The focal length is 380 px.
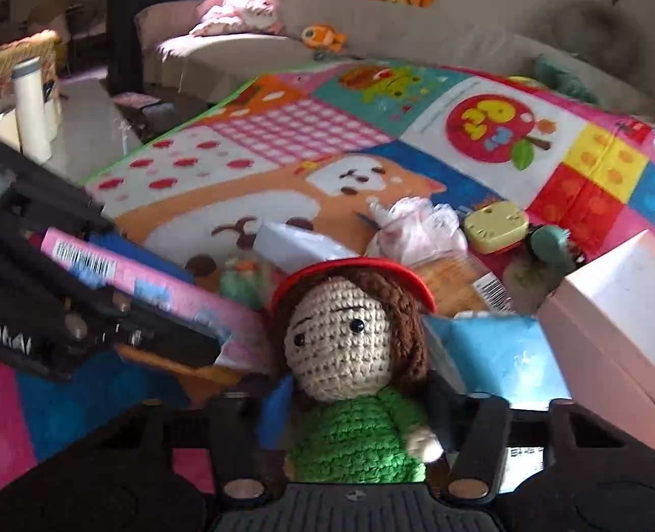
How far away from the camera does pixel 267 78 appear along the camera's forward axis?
0.642 metres

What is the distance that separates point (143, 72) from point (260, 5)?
74.5 cm

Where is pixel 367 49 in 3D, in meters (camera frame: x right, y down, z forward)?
(0.147, -0.895, 1.381)

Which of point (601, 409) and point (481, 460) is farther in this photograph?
point (601, 409)

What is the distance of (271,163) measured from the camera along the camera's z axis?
0.400m

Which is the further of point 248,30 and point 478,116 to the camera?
point 248,30

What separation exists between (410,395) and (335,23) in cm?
177.1

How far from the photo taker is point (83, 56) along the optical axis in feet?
8.876

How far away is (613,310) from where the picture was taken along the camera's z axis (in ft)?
0.861

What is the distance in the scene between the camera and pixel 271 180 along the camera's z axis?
36.2 centimetres

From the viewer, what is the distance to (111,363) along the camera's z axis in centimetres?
18.9

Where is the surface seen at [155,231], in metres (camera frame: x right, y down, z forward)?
(-0.137, -0.029, 0.282)

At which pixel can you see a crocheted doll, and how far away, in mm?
[351, 351], 128 mm

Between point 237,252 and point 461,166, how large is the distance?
31.1 cm

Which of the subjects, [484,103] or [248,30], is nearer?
[484,103]

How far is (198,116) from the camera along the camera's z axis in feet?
1.761

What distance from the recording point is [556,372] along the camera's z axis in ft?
0.492

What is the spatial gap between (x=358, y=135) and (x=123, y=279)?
1.362 feet
